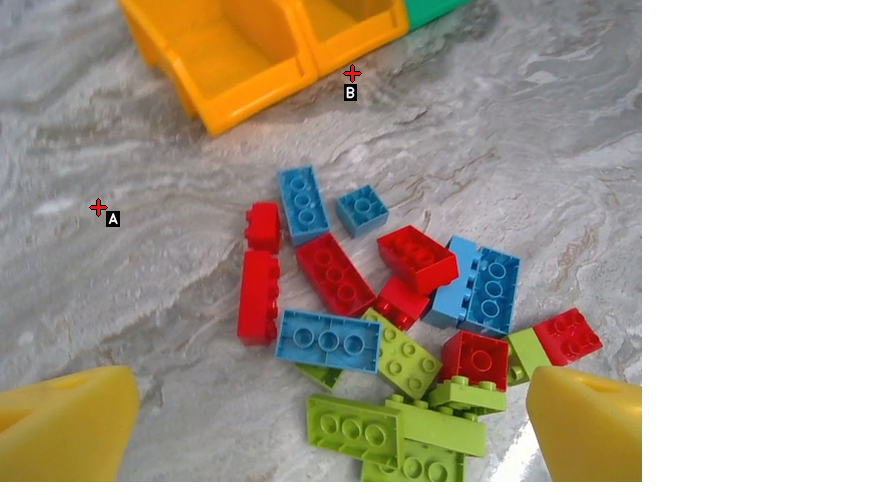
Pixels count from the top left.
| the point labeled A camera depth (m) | 0.339 |
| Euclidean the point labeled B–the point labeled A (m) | 0.284 |
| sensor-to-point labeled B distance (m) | 0.423 |
